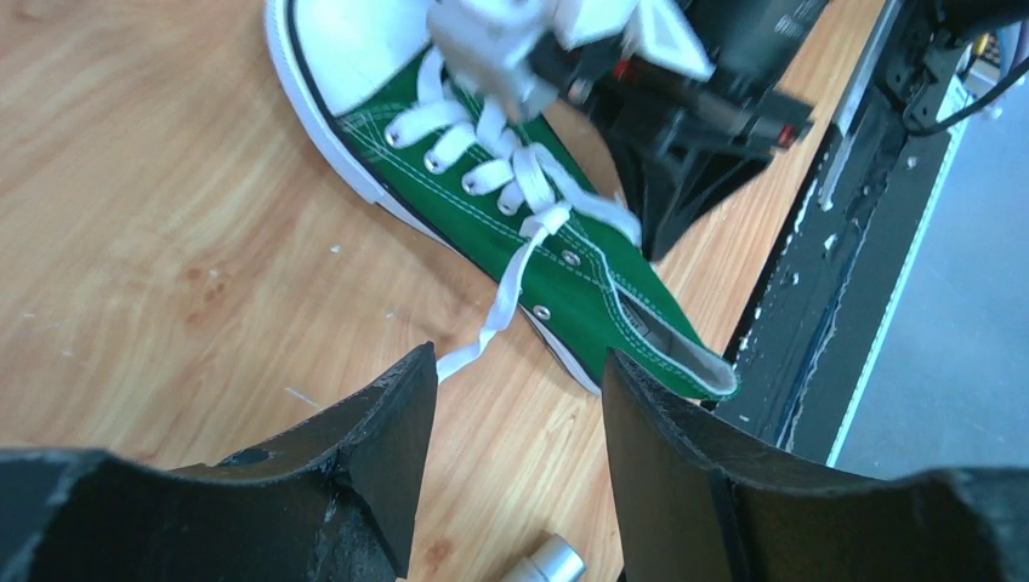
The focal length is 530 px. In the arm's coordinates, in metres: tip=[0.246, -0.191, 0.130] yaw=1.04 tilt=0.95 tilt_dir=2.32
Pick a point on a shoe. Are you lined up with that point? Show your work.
Shoe: at (481, 181)
Going straight down, the gripper lands at: (429, 330)
Gap right in the picture ≈ 0.007 m
Gap up in the picture ≈ 0.063 m
Picture right, in the arm's axes = (cos(yaw), sin(yaw)) = (cos(1.04), sin(1.04)) = (0.506, 0.862)
Picture up, in the arm's axes = (-sin(yaw), cos(yaw)) = (-0.862, 0.506)
Move = gap right × picture right + gap up × picture up = 0.007 × (0.506, 0.862) + 0.063 × (-0.862, 0.506) = (-0.051, 0.038) m
Goal = tip + move = (0.246, -0.191) + (-0.051, 0.038) = (0.195, -0.153) m
Distance to move = √((-0.051)² + 0.038²) = 0.064 m
Lined up (within 0.02 m)? 0.064 ≥ 0.02, so no
